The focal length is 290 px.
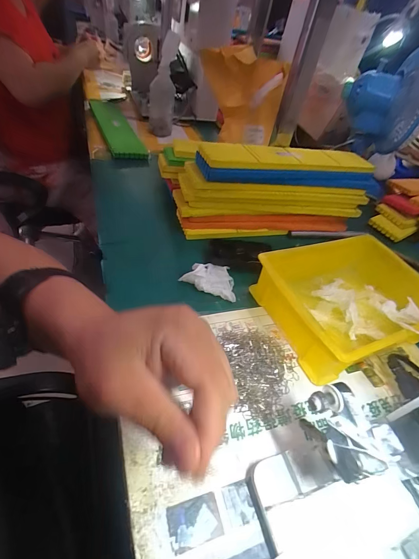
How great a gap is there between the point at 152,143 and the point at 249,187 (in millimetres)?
431

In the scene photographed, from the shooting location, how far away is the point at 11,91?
750 millimetres

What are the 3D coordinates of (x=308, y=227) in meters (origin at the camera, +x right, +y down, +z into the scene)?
(0.198, -0.105, 0.574)

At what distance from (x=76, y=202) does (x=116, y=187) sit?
17.28 inches

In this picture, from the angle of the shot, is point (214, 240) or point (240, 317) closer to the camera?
point (240, 317)

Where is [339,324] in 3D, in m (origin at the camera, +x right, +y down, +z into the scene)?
(0.188, 0.065, 0.416)

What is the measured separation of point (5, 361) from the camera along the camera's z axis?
223mm

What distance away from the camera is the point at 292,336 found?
379 millimetres

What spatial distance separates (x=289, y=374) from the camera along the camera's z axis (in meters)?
0.359

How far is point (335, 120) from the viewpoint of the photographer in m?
0.792

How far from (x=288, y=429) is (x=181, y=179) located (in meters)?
0.421

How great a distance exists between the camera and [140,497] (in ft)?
0.826

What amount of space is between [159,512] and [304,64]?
0.639 meters

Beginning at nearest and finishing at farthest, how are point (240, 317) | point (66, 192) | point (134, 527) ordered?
point (134, 527) < point (240, 317) < point (66, 192)

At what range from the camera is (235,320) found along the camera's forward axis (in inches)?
16.01

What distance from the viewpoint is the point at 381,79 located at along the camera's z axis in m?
0.590

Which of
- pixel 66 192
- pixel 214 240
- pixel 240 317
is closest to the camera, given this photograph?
pixel 240 317

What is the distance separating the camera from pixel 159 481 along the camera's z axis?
0.858 feet

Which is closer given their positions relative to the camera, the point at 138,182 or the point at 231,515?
the point at 231,515

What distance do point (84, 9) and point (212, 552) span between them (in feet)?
7.262

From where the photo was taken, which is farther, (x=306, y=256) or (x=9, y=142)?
(x=9, y=142)

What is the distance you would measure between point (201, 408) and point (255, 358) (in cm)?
22.3

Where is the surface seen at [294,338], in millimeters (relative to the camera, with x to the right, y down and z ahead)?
(112, 77, 375)
